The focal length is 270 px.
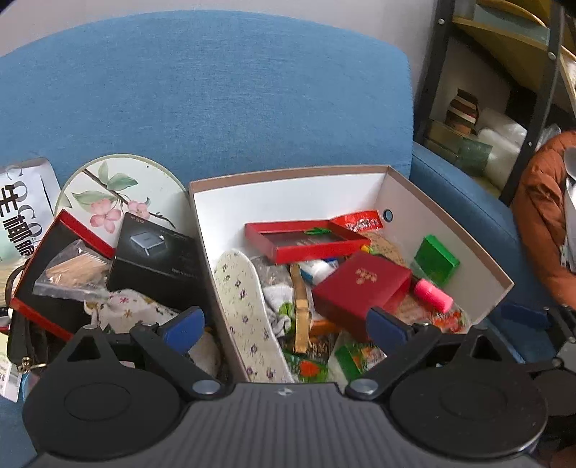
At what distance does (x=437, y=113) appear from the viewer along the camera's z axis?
52.1cm

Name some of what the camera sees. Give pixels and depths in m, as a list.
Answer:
- cardboard box [450, 223]: 0.305 m

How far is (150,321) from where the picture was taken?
20.2cm

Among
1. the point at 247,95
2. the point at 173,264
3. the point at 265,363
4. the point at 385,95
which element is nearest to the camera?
the point at 265,363

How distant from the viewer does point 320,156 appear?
1.215 feet

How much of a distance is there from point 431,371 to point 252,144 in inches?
12.67

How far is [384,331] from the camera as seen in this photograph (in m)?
0.11

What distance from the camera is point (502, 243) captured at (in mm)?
303

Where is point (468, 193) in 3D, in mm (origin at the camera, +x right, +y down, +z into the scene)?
(308, -83, 364)

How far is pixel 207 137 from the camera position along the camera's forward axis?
30.0 cm

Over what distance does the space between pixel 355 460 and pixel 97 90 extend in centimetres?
37.0

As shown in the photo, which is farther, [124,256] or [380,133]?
[380,133]

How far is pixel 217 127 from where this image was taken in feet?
0.98

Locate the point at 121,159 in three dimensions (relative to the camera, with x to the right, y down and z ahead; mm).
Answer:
(-190, -98, 261)

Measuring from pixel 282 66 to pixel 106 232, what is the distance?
31.8 cm

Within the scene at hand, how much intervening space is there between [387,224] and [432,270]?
0.12m

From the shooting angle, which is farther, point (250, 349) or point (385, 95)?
point (385, 95)

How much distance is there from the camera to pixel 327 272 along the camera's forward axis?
291mm
